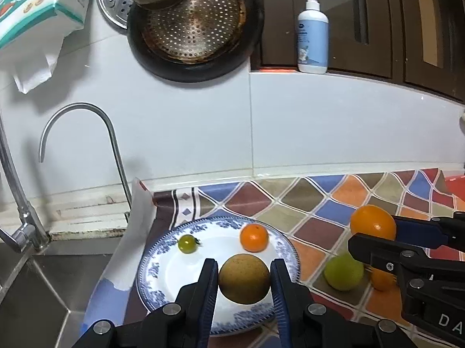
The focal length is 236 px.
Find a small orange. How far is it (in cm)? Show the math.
Location: (254, 237)
Edge pixels: (239, 237), (268, 237)
Apparent span = 268 - 239 = 29 px
Physical span ≈ 4.3 cm
Depth = focal length · physical span / apparent span = 236 · 4.3 / 29 = 35.0 cm
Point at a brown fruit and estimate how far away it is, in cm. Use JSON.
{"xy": [244, 278], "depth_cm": 10.7}
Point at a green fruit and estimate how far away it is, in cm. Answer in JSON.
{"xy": [343, 273], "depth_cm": 25.0}
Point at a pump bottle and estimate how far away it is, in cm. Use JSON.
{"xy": [312, 36], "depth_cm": 34.1}
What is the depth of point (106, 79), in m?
0.331
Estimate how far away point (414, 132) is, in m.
0.453
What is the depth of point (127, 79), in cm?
34.0
